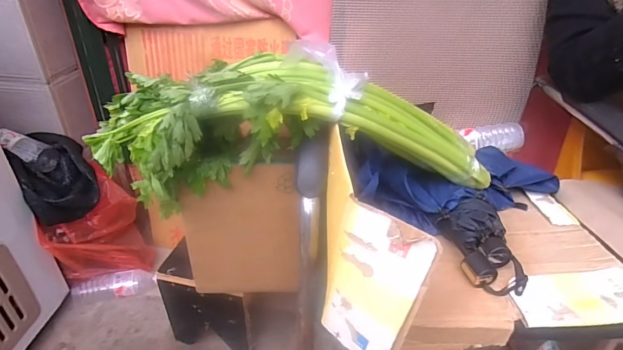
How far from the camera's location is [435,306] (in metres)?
0.528

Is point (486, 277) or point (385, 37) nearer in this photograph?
point (486, 277)

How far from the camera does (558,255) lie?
0.631 meters

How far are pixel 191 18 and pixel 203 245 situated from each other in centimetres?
54.8

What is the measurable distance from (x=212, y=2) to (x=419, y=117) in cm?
56.8

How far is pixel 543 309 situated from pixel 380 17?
61.2cm

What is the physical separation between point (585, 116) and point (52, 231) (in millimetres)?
1119

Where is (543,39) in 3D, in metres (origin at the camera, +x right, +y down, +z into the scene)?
(0.485, -0.284, 0.802)

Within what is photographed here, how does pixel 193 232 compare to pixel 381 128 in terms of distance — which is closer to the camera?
pixel 381 128

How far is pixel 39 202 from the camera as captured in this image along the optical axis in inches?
32.92

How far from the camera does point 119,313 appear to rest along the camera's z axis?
98.0 cm

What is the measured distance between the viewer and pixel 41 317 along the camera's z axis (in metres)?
0.879

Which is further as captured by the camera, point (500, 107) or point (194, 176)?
point (500, 107)

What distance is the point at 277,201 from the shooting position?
0.658m

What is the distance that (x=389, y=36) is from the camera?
824 mm

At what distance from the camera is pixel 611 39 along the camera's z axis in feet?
1.938

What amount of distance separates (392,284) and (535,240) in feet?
1.321

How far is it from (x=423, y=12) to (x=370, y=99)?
1.279 feet

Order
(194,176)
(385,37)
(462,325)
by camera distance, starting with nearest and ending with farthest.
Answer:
(462,325) → (194,176) → (385,37)

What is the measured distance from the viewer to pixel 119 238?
1.031m

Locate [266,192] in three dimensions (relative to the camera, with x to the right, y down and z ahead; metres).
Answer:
(-0.075, 0.029, 0.645)

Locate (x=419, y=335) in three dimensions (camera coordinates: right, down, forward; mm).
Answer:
(144, 214, 510)

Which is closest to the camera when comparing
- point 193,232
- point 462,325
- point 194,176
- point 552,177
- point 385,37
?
point 462,325
